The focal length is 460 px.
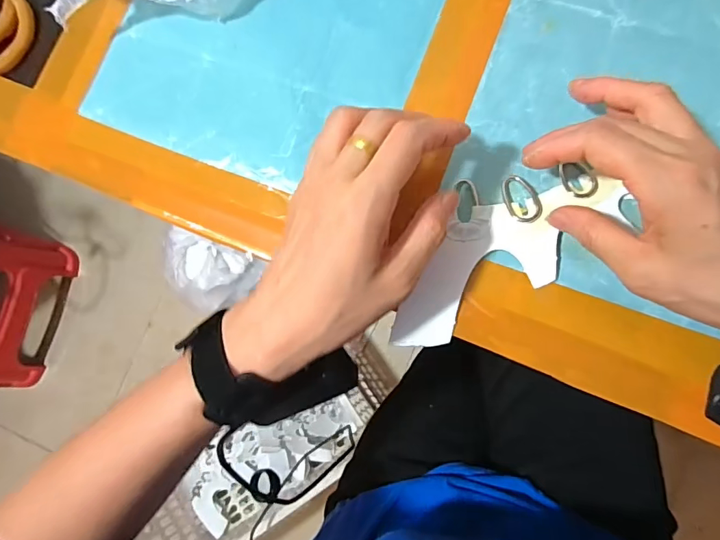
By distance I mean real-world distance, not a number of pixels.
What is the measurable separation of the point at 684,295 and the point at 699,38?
0.628 feet

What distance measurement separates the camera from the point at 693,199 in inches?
7.40

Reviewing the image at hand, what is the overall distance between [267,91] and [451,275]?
180 millimetres

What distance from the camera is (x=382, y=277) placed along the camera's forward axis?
0.742 ft

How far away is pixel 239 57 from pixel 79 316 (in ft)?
3.489

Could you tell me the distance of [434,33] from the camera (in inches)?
12.32

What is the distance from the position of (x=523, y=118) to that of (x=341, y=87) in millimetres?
124

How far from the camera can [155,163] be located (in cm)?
33.9

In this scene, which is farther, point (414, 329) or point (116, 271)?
point (116, 271)

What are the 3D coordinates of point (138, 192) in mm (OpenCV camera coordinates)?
(-151, -53, 334)

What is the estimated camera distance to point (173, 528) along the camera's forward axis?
0.909 metres

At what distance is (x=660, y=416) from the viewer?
0.258 m

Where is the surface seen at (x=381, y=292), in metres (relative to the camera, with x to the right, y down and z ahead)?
(0.011, 0.011, 0.228)

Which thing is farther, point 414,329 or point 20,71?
point 20,71

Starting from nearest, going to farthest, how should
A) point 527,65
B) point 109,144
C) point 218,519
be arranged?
point 527,65 < point 109,144 < point 218,519

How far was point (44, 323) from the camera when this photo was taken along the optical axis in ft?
3.866

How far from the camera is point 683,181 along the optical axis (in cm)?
18.9

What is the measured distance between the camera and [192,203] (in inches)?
13.02

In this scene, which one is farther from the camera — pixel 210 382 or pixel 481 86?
pixel 481 86

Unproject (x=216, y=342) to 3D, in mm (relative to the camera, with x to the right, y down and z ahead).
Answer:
(-73, 37, 248)

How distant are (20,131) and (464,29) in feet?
1.072

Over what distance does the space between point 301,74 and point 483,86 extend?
0.409ft

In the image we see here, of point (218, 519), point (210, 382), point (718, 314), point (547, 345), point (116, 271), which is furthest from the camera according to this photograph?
point (116, 271)
